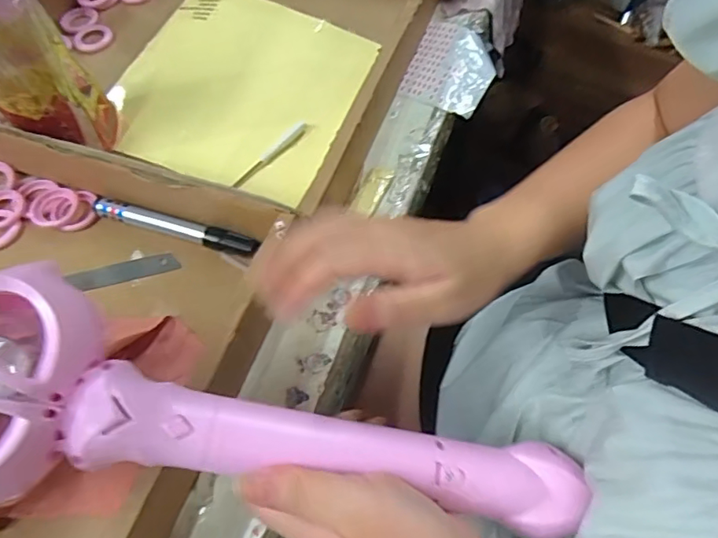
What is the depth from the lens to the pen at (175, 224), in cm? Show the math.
Edges: (92, 201), (257, 251)
Real size across the line of sight ~ 13.2 cm
Apparent size = sqrt((257 - 92)**2 + (251 - 201)**2) = 172 px
Focal length ~ 530 px
Depth = focal length * real size / apparent size = 530 * 13.2 / 172 = 40.7 cm
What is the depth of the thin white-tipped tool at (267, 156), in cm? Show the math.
Edges: (236, 188), (306, 123)
Real size across the line of sight ~ 7.9 cm
Apparent size = sqrt((306 - 236)**2 + (188 - 123)**2) = 96 px
Depth = focal length * real size / apparent size = 530 * 7.9 / 96 = 43.6 cm
